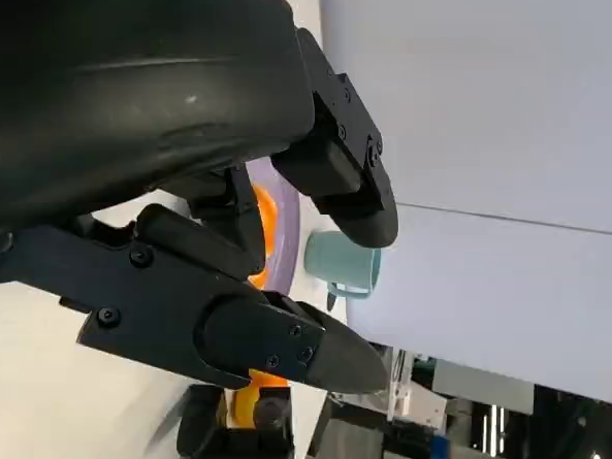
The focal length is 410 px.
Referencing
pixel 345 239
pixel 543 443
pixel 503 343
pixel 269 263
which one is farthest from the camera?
pixel 543 443

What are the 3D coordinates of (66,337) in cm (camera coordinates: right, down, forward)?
(-13.1, 6.0, 22.4)

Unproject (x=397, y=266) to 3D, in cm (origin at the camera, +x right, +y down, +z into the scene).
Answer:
(16.9, 6.9, 74.2)

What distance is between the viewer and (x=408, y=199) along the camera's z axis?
25.37 inches

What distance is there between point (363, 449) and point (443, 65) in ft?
11.683

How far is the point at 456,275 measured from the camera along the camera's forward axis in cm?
69.4

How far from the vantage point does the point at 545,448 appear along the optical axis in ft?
10.066

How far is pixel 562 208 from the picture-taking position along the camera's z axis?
540 millimetres

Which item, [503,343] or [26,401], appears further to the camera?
[503,343]

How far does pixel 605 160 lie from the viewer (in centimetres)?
48.1

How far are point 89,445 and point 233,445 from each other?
11.6 cm

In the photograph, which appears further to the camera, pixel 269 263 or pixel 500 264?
pixel 500 264

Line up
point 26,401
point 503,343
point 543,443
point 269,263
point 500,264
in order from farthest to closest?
1. point 543,443
2. point 503,343
3. point 500,264
4. point 269,263
5. point 26,401

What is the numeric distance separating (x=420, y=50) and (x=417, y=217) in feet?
0.849

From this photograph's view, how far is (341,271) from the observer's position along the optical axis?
55.3 cm

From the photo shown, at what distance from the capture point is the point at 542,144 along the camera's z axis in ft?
1.656

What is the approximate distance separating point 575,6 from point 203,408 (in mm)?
529

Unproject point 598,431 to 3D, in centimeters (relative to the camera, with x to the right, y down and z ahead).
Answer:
(206.8, 144.0, 274.8)

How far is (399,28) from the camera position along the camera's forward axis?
19.61 inches

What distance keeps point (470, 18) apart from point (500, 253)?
0.348m

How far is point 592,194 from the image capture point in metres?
0.511

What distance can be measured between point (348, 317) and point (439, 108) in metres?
0.518

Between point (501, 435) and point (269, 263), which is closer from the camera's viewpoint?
point (269, 263)
